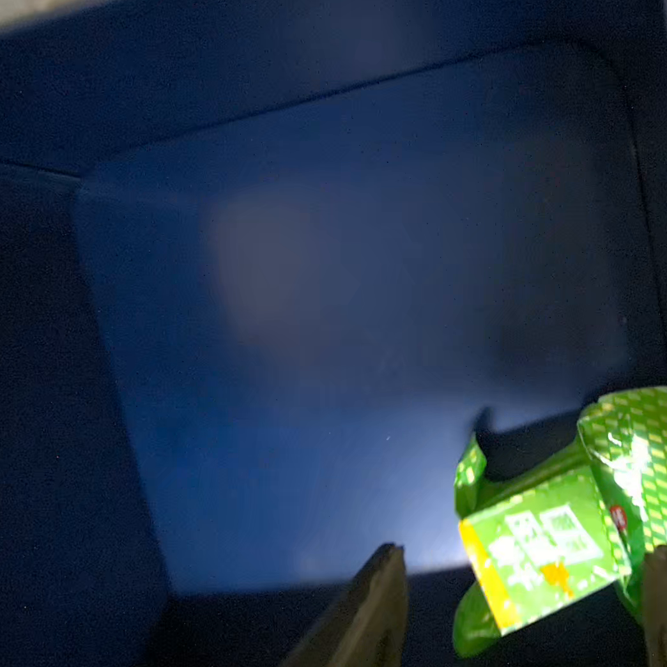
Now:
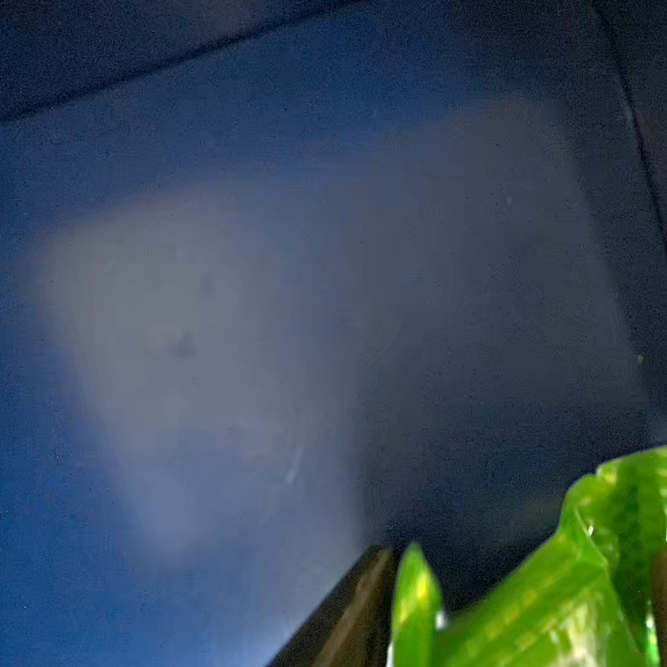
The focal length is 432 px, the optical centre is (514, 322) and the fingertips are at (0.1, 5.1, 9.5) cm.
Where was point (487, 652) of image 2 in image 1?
[508, 496]
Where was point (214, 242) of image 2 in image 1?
[346, 212]
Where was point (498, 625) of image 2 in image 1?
[520, 485]
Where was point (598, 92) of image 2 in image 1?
[615, 134]
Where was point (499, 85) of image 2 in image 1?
[550, 123]
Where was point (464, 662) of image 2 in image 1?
[496, 495]
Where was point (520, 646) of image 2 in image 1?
[527, 495]
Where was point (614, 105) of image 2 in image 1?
[625, 144]
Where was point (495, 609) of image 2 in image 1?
[521, 479]
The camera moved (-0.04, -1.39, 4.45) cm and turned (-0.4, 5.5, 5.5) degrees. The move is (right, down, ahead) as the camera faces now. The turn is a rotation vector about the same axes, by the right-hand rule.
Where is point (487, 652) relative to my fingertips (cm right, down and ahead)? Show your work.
Match in image 1: (508, 496)
Lens distortion: small
With the camera's turn undone = (508, 496) rotated by (0.4, -5.5, -5.5) degrees = (483, 495)
Parallax in y = 495 − 652 = -157 px
Pixels from centre = 495 − 322 = 173 px
Depth = (focal length × move down − pixels from centre × move ahead) ÷ parallax = (432 × (-1.39) − 173 × 4.45) ÷ (-157) = (-600.48 − 769.85) ÷ (-157) = -1370.33 ÷ (-157) = 8.7 cm
Right of the camera ≈ -0.6 cm
Down from the camera ≈ 6.2 cm
Offset = (right, down, depth) − fingertips = (-0.6, 6.2, 8.7) − (0.1, 5.1, 9.5) = (-0.7, 1.1, -0.8) cm
Between the fingers? yes
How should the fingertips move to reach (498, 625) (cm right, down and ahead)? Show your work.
Match in image 1: (520, 485)
Lens distortion: small
With the camera's turn undone = (520, 485) rotated by (0.4, -5.5, -5.5) degrees = (494, 482)
Parallax in y = 482 − 625 = -143 px
Pixels from centre = 482 − 322 = 160 px
Depth = (focal length × move down − pixels from centre × move ahead) ÷ parallax = (432 × (-1.39) − 160 × 4.45) ÷ (-143) = (-600.48 − 712) ÷ (-143) = -1312.48 ÷ (-143) = 9.2 cm
Right of the camera ≈ -0.3 cm
Down from the camera ≈ 6.0 cm
Offset = (right, down, depth) − fingertips = (-0.3, 6.0, 9.2) − (0.1, 5.1, 9.5) = (-0.4, 0.9, -0.3) cm
Between the fingers? yes
